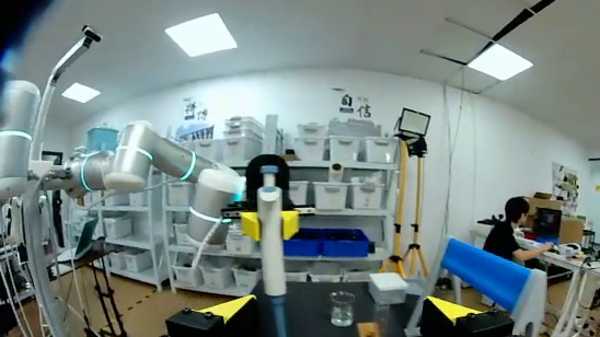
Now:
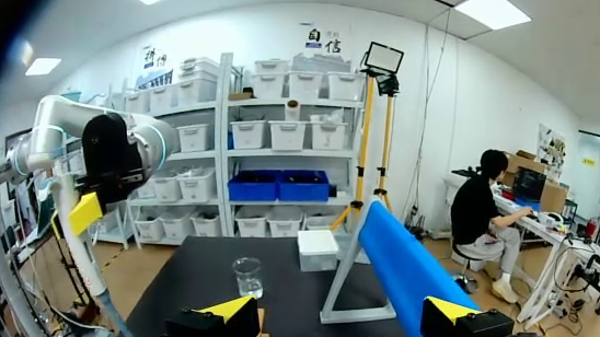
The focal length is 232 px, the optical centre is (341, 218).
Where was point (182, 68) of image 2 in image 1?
[228, 125]
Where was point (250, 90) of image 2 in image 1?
[292, 152]
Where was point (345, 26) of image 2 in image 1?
[373, 91]
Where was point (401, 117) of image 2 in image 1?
[429, 175]
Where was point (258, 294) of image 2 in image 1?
[349, 322]
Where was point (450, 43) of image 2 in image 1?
[466, 99]
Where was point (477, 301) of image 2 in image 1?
hidden
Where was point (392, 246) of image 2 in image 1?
[472, 259]
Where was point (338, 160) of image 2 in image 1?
[374, 218]
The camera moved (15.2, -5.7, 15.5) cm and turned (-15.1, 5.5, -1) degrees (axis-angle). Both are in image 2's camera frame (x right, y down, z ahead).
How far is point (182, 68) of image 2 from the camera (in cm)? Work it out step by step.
In image 1: (228, 125)
Lens distortion: too large to triangulate
Depth: about 130.2 cm
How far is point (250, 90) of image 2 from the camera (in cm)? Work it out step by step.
In image 1: (292, 152)
Lens distortion: too large to triangulate
Depth: about 173.9 cm
